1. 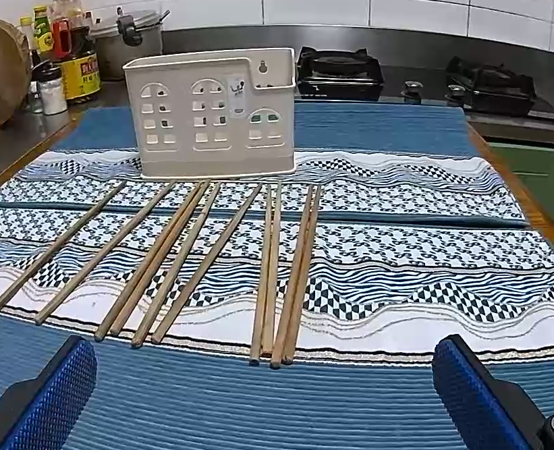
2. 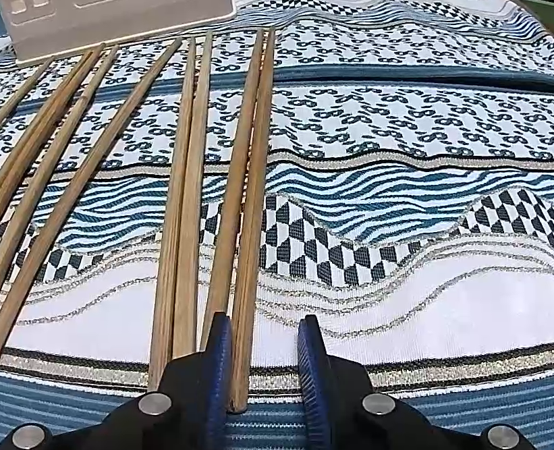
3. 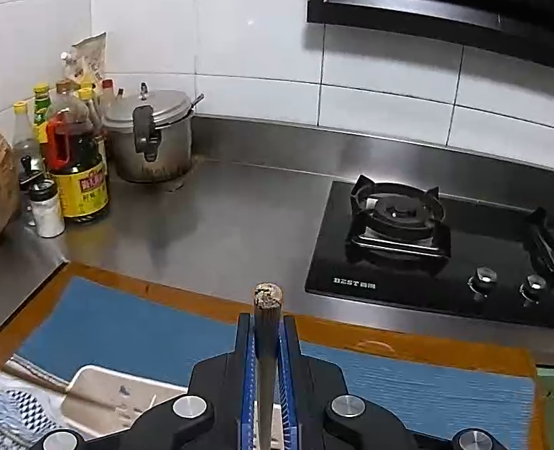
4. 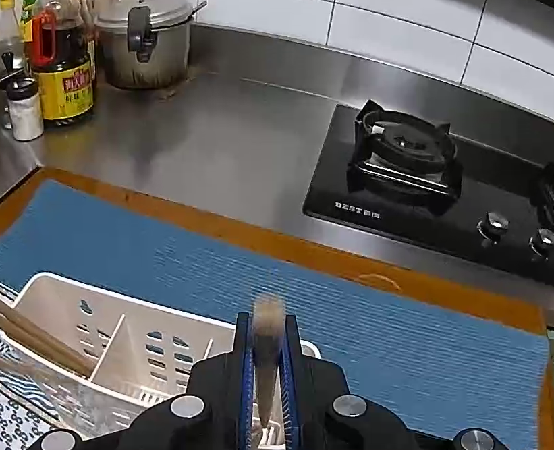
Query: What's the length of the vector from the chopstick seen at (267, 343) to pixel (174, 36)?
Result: ~838 millimetres
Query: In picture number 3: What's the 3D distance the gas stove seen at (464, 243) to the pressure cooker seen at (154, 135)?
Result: ~675 millimetres
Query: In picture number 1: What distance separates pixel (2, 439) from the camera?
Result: ~59 millimetres
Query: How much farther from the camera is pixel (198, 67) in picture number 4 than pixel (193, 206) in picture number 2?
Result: 815 millimetres
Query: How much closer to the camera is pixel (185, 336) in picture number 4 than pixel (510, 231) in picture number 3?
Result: 594 millimetres
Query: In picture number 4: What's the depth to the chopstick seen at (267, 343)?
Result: ~108 millimetres
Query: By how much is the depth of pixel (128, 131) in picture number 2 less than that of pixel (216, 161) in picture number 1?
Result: 270 millimetres
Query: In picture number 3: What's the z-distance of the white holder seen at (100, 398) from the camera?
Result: ~324 millimetres
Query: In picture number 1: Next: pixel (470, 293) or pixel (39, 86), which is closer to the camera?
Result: pixel (470, 293)
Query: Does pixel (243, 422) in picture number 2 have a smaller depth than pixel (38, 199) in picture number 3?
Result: yes
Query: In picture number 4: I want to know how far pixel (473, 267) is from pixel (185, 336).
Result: ~474 millimetres
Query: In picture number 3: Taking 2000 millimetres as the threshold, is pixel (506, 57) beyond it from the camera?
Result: no
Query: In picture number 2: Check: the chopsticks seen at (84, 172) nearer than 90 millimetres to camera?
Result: no
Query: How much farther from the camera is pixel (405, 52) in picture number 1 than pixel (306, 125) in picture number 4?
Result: 341 millimetres
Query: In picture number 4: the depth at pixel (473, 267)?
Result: ~573 millimetres
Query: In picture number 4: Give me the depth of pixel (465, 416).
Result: ~352 millimetres
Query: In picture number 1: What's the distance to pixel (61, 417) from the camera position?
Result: ~81 millimetres
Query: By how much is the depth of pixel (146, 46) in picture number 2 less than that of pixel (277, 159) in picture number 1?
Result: 216 millimetres
